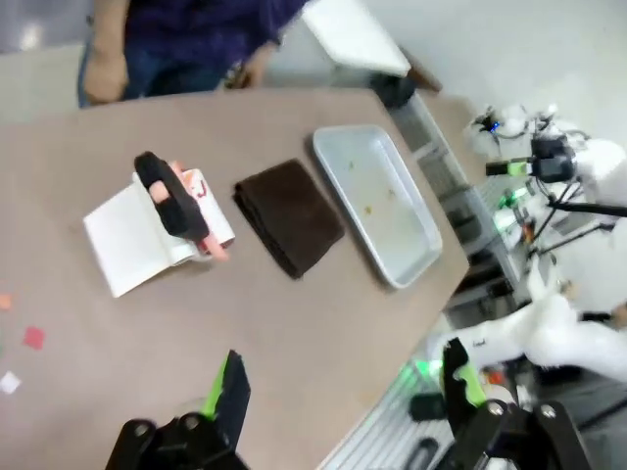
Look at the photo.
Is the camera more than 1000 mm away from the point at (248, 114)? no
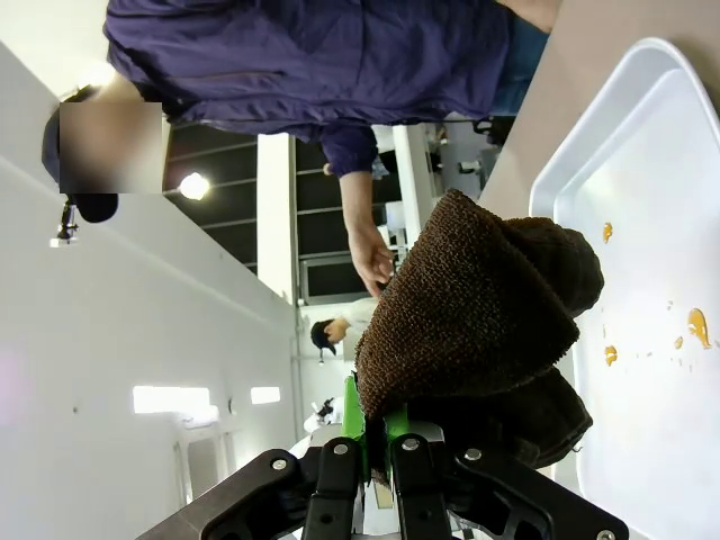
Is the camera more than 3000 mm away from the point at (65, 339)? no
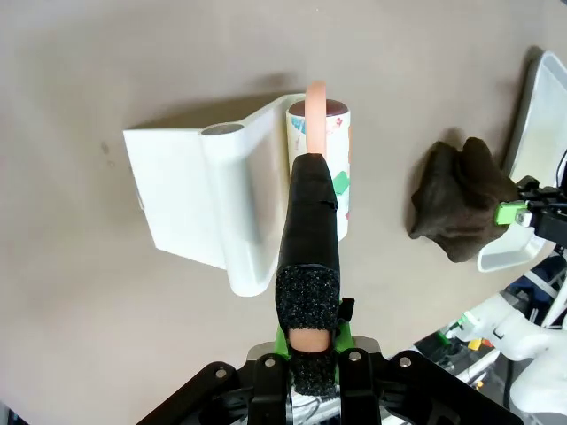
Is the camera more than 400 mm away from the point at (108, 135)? no
